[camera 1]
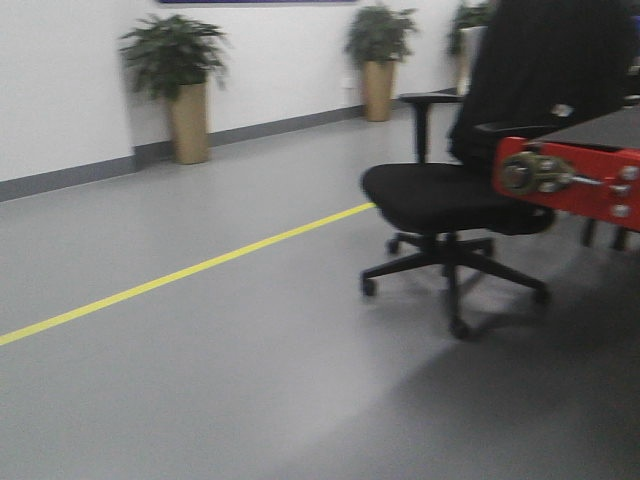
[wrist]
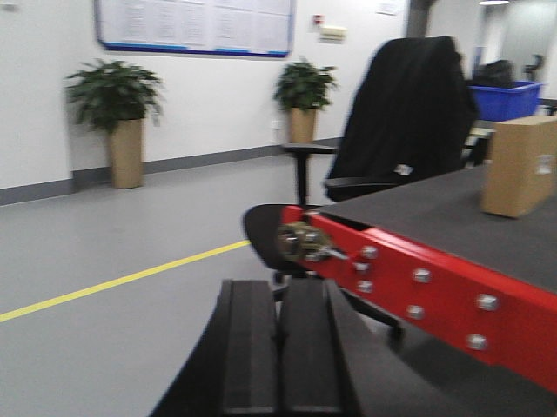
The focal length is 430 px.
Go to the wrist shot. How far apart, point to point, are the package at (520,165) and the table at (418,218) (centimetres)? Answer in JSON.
{"estimate_cm": 21}
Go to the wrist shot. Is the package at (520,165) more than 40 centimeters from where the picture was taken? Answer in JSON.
{"estimate": true}
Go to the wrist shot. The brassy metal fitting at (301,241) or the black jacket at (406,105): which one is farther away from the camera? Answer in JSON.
{"estimate": "black jacket"}
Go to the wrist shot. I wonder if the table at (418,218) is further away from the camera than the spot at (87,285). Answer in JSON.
{"estimate": false}
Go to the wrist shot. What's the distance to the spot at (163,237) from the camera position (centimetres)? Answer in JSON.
{"estimate_cm": 260}
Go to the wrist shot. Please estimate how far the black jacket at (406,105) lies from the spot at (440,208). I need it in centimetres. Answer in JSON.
{"estimate_cm": 86}
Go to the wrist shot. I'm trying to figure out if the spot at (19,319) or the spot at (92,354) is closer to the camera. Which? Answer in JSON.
{"estimate": "spot at (92,354)"}
